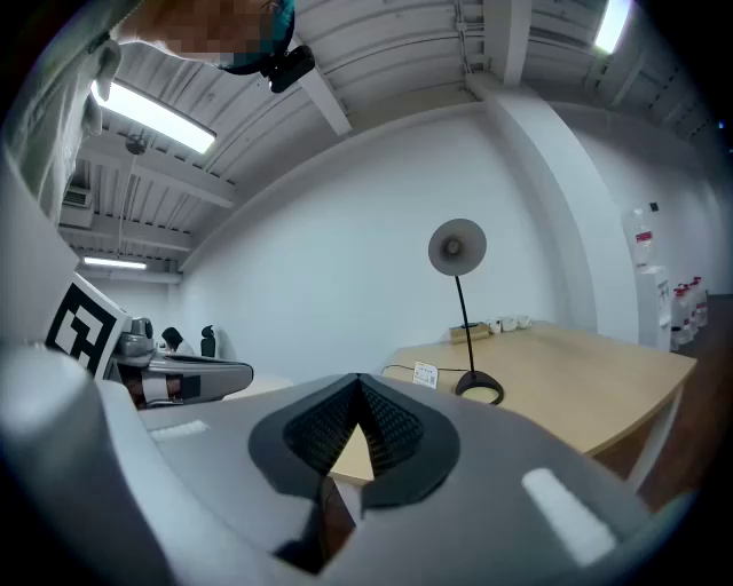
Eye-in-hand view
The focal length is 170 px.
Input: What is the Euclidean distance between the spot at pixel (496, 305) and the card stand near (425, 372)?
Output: around 0.84 m
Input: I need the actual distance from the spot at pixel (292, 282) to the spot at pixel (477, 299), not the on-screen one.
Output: around 1.52 m
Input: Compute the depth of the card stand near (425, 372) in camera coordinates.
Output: around 0.52 m
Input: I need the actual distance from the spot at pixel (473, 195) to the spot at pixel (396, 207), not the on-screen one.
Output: around 0.58 m
